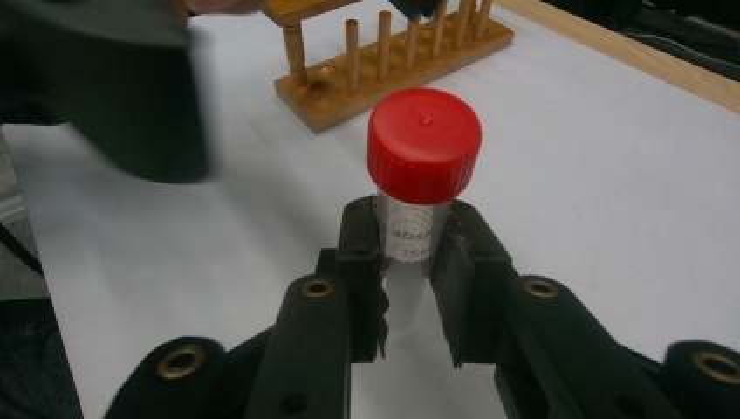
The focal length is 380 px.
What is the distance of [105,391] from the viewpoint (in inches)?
7.22

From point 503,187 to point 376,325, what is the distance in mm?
220

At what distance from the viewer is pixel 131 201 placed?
260 millimetres

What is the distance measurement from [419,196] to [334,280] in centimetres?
2.3

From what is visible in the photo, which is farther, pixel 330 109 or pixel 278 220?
pixel 330 109

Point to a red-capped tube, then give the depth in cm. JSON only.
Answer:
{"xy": [419, 175], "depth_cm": 5.9}

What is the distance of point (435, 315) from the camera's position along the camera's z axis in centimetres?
21.2

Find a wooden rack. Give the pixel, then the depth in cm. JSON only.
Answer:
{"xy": [384, 53], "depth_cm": 30.6}

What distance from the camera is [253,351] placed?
0.212 feet

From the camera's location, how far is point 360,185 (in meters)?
0.274

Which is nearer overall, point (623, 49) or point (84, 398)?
point (84, 398)

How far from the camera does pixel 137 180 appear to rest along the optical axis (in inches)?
10.73

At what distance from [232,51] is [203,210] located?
211 millimetres

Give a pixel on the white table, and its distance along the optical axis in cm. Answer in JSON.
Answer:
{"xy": [611, 191], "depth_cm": 27.1}

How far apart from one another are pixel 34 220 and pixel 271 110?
0.182 m

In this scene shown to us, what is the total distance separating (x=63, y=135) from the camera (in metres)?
0.300

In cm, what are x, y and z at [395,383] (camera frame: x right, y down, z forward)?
(1.3, 8.8, 19.0)

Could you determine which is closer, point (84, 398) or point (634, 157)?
point (84, 398)

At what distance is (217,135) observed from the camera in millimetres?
305

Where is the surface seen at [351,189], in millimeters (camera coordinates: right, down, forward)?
(-13, -14, 271)
